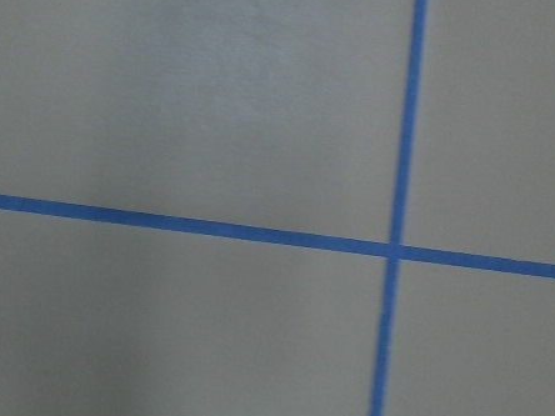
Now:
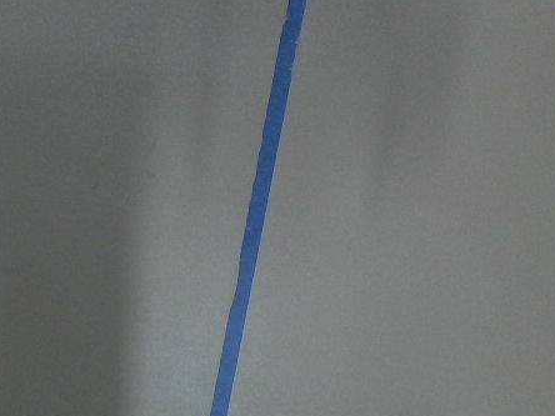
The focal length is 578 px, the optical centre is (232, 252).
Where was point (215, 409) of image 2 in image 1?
out of view
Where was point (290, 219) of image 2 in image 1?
out of view
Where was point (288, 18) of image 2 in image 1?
[384, 309]
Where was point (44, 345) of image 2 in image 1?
out of view
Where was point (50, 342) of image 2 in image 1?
out of view
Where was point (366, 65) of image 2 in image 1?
[447, 340]
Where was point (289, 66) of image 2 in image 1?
[388, 345]
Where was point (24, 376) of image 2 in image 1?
out of view
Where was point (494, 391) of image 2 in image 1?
out of view
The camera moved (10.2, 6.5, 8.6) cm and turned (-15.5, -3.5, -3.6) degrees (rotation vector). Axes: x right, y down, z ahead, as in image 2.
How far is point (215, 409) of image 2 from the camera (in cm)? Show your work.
Same point in image 1: out of view, so can't triangulate
Depth ~ 34.7 cm
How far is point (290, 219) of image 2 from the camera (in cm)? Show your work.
Same point in image 1: out of view, so can't triangulate
Depth ~ 32.9 cm
